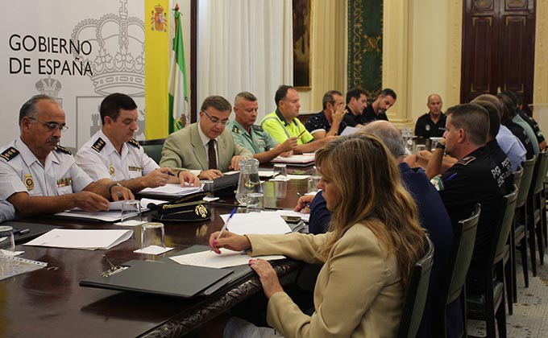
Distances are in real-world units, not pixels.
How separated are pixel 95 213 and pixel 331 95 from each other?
477 cm

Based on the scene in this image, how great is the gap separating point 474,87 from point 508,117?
5.54 meters

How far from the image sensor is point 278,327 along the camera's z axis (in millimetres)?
1875

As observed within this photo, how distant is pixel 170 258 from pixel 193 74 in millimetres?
4985

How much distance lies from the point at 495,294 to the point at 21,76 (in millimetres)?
3141

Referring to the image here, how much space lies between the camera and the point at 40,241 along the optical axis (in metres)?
2.40

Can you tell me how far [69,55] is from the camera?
4.59 metres

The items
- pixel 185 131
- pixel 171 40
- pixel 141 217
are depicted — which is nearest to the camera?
pixel 141 217

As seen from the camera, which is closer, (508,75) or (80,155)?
(80,155)

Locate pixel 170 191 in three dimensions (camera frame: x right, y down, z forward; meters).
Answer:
(-0.56, 0.12, 3.49)

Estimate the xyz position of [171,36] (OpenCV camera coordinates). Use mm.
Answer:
(-1027, -1325, 6473)

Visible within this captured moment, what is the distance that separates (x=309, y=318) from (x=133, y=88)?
12.6ft

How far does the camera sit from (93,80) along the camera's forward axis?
15.8 ft

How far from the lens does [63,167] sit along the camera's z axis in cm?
335

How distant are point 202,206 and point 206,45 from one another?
4.18 metres

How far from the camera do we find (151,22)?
18.3 feet

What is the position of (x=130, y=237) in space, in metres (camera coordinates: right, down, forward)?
(-0.55, 0.27, 2.49)

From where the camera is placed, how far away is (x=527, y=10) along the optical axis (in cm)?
1084

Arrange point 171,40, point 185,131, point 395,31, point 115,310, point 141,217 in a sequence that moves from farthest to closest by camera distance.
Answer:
point 395,31, point 171,40, point 185,131, point 141,217, point 115,310

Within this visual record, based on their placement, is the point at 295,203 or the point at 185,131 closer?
the point at 295,203

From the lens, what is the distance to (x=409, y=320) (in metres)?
1.70

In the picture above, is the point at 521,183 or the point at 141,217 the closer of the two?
the point at 141,217

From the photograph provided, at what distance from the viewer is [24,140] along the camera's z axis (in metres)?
3.20
